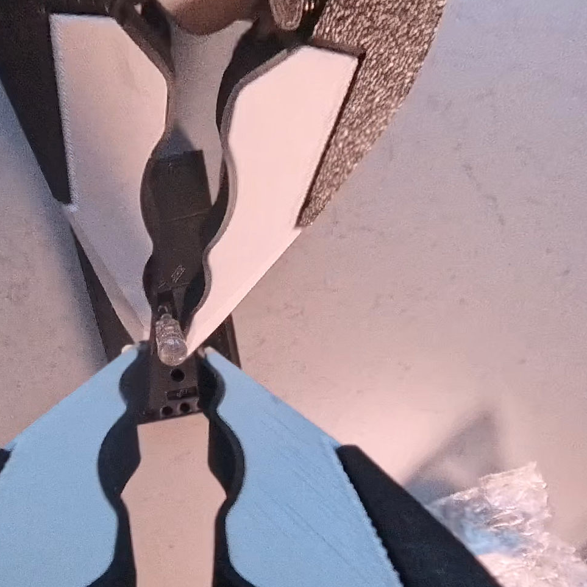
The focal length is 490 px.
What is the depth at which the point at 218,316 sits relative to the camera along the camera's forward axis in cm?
16.1

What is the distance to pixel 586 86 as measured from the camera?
0.25 meters

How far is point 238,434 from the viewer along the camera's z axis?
96mm

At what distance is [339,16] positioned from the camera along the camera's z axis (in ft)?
0.39

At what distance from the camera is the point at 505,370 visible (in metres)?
0.26

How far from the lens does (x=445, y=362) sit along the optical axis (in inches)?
10.12

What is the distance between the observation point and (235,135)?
12.7 cm

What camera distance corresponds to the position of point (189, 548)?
0.24 meters

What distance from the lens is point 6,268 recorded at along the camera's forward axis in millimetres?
205
